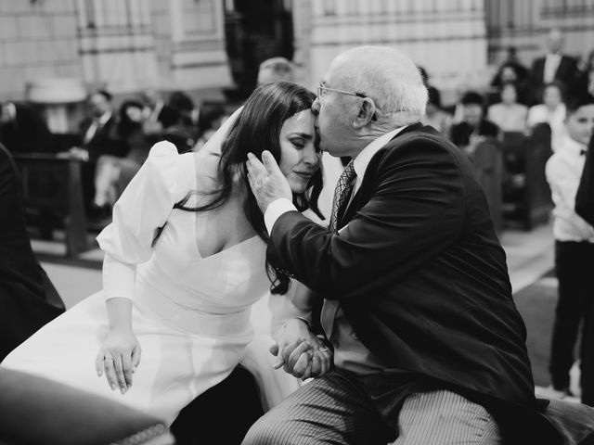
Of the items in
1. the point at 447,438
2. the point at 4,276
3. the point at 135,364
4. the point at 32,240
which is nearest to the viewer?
the point at 447,438

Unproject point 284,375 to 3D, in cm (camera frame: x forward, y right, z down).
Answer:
(345, -5, 61)

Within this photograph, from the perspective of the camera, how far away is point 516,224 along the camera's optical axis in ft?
33.4

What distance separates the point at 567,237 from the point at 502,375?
288 centimetres

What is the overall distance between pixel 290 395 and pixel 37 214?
7.44 metres

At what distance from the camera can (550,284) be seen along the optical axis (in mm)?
7500

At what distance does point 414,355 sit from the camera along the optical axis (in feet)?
8.22

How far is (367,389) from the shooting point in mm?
2701

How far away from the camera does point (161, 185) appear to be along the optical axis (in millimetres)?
3049

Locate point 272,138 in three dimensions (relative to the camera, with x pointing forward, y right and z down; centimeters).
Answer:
(299, -8, -29)

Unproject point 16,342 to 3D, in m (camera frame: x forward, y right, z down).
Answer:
(4.13, -1.33, 0.57)

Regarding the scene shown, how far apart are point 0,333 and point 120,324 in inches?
52.2

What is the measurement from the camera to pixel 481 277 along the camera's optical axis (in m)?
2.56

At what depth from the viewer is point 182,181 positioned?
3.10 meters

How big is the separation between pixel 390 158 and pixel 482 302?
50cm

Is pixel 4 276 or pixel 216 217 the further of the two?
pixel 4 276

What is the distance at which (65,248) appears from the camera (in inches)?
366

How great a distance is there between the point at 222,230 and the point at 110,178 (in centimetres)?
745

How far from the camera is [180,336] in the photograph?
10.5ft

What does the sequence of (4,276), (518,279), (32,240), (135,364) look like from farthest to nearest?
(32,240)
(518,279)
(4,276)
(135,364)

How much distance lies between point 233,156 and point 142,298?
2.20 feet

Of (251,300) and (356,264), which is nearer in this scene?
(356,264)

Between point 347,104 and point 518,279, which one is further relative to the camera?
point 518,279
